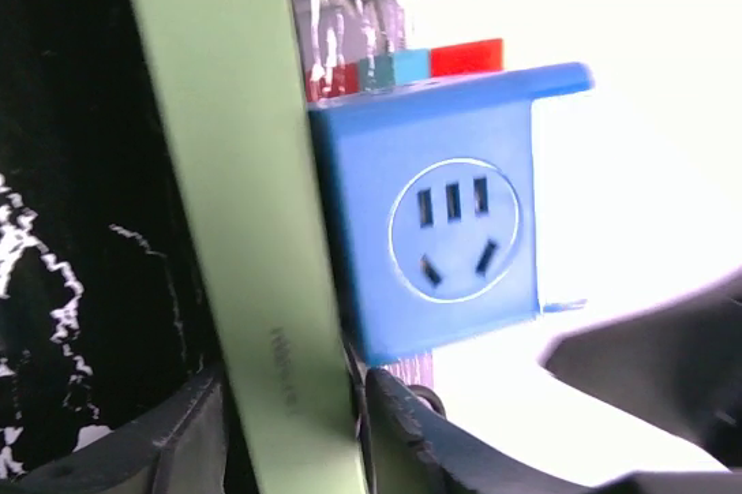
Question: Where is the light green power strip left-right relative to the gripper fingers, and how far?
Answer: Left 1.6 centimeters.

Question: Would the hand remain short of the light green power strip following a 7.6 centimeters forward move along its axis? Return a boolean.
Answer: False

